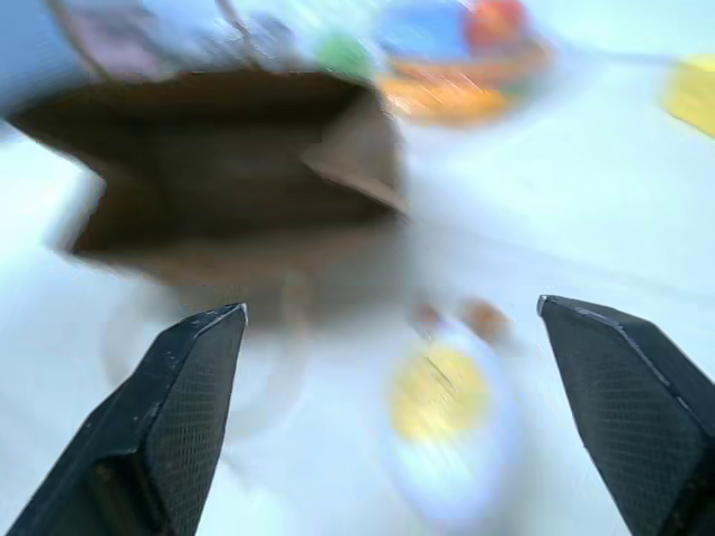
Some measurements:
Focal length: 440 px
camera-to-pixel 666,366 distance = 65 millimetres
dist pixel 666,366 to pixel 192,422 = 73 millimetres
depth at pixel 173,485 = 64 millimetres
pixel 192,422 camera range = 70 millimetres
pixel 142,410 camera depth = 61 millimetres
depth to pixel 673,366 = 65 millimetres
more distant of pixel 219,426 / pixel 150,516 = pixel 219,426
